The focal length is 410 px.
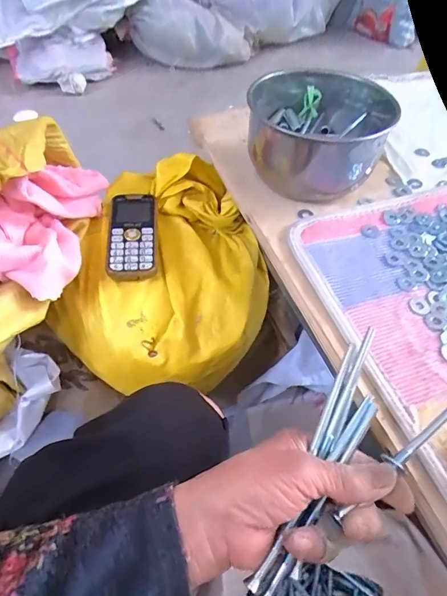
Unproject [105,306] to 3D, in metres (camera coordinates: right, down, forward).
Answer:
(-0.135, 0.010, 0.462)

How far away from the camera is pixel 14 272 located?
1.390 feet

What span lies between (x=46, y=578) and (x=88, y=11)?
273.4 centimetres

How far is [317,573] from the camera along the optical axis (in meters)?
0.46

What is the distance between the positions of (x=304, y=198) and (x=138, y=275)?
21.2 centimetres

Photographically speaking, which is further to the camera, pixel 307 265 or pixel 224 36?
pixel 224 36

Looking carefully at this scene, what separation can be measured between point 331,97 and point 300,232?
21.4 centimetres

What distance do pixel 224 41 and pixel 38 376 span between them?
103.31 inches

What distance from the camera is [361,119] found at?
1.676 feet

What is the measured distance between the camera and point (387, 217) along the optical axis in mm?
469

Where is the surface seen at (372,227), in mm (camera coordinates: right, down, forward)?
(167, -80, 457)

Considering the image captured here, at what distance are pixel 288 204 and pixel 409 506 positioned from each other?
13.12 inches

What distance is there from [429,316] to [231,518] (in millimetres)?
259

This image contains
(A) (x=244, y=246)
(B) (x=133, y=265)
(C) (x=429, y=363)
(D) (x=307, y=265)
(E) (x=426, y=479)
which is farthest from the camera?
(A) (x=244, y=246)

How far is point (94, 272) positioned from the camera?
1.761ft

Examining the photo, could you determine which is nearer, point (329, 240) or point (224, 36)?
point (329, 240)

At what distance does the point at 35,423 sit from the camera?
50.5cm

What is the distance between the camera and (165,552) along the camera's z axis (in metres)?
0.24

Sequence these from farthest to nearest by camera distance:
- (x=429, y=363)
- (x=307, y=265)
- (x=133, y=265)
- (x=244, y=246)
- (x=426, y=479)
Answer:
(x=244, y=246), (x=133, y=265), (x=307, y=265), (x=429, y=363), (x=426, y=479)

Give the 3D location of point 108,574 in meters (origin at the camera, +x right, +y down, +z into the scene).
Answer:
(-0.067, 0.162, 0.237)

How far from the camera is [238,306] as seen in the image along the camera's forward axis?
0.48 meters

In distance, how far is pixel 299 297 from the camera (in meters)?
0.41

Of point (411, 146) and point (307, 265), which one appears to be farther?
point (411, 146)
